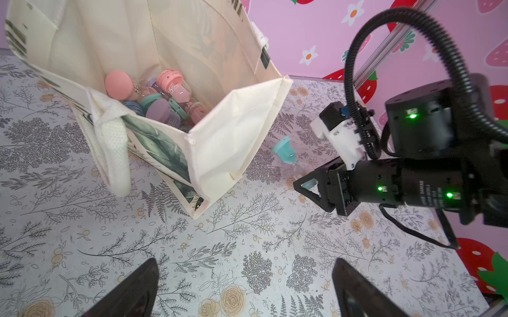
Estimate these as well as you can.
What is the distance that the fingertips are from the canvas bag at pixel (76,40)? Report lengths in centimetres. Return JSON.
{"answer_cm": 27.4}
